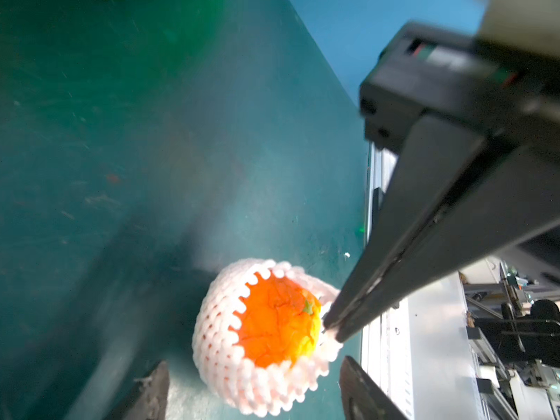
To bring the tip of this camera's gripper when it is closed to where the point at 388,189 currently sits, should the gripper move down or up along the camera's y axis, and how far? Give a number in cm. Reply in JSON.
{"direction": "up", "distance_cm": 6.3}

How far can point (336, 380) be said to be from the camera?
8.46 inches

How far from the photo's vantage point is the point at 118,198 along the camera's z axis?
12.5 cm

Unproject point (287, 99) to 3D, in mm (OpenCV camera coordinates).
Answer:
(7, -128, 301)

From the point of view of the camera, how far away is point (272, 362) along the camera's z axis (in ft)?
0.36

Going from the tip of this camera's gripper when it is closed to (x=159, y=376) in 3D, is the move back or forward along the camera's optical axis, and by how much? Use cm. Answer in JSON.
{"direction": "back", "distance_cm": 1.8}

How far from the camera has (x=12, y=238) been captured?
0.09 metres

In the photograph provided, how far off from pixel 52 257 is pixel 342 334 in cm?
14.1

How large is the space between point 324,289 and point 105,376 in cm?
11.6

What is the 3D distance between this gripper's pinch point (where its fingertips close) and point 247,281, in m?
0.04

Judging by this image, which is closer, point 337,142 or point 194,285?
point 194,285

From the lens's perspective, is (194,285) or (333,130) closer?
(194,285)

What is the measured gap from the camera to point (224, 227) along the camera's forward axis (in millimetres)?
174

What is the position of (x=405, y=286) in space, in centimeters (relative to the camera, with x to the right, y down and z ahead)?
(5.0, 2.9, 9.9)

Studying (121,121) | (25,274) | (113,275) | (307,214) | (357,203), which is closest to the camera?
(25,274)

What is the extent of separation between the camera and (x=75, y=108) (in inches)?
4.85

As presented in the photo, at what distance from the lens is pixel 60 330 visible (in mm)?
92

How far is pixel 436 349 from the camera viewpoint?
0.43 m

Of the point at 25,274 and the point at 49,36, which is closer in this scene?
the point at 25,274

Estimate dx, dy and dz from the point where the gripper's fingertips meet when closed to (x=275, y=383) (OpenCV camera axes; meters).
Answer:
(0.008, 0.018, 0.011)

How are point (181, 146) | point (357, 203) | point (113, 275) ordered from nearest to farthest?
point (113, 275) → point (181, 146) → point (357, 203)

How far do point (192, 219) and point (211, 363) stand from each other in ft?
0.28

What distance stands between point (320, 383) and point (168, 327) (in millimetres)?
145

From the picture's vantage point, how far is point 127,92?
14.9cm

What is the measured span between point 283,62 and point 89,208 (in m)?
0.30

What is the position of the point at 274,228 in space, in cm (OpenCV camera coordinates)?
(-0.6, 1.6, 21.4)

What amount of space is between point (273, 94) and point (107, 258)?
9.34 inches
